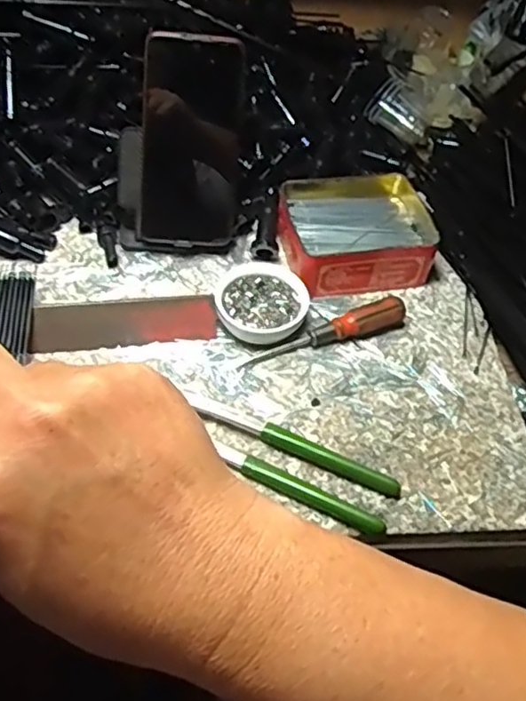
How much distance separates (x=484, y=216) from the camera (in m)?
0.615

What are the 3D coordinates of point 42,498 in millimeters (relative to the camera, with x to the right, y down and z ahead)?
(-57, 38, 176)

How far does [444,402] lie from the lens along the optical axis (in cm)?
51.7

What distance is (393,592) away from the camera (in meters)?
0.203

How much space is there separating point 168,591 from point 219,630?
0.018 m

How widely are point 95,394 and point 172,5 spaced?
592mm

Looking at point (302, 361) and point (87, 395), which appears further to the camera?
point (302, 361)

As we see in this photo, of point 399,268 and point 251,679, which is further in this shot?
point 399,268

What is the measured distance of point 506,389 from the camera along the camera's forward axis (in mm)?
531

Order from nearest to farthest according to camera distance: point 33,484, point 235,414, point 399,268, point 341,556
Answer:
point 33,484 → point 341,556 → point 235,414 → point 399,268

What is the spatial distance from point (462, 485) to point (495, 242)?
0.234 m

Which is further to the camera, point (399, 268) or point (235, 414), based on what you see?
point (399, 268)

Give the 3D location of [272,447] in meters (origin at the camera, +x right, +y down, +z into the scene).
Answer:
(0.006, 0.067, 0.479)

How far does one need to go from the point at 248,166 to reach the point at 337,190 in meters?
0.086

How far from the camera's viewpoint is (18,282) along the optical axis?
52.0 cm

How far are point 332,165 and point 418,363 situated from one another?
22.7cm

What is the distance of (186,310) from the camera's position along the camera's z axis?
530 millimetres

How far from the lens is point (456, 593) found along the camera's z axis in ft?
0.700

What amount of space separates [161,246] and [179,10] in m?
0.258

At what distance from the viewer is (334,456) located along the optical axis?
1.548 feet

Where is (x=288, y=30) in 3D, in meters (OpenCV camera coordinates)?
(0.030, -0.380, 0.777)

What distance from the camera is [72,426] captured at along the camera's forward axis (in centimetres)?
18.1

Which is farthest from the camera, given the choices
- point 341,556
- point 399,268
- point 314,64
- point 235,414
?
point 314,64
